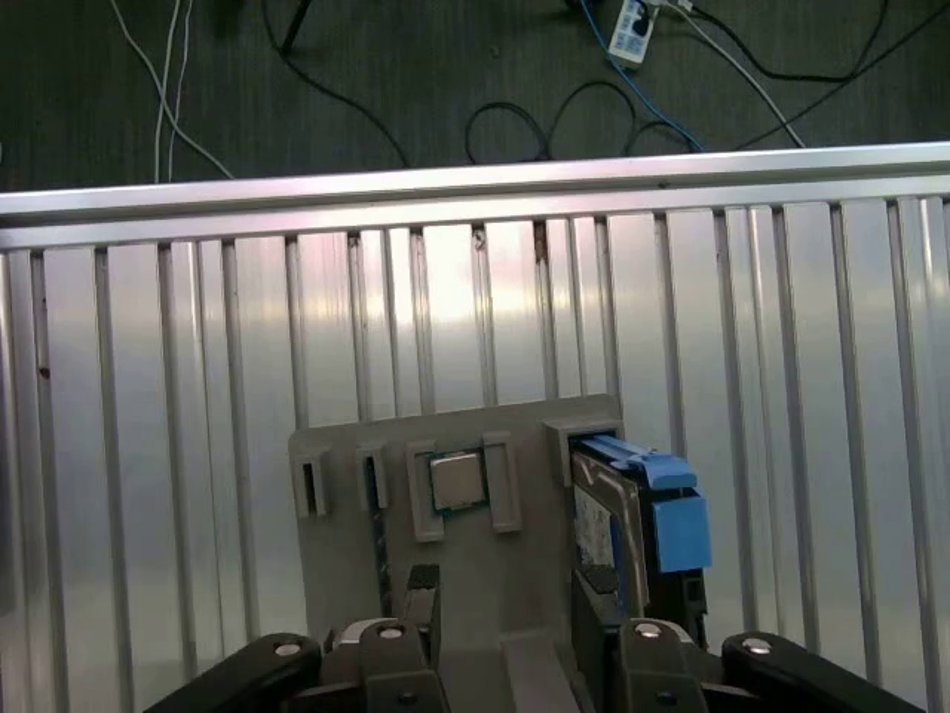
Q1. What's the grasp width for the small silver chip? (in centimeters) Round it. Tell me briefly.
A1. The span of the small silver chip from edge to edge is 3 cm.

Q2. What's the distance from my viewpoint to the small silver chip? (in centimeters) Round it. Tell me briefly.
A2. The distance between the lens and the small silver chip is 36 cm.

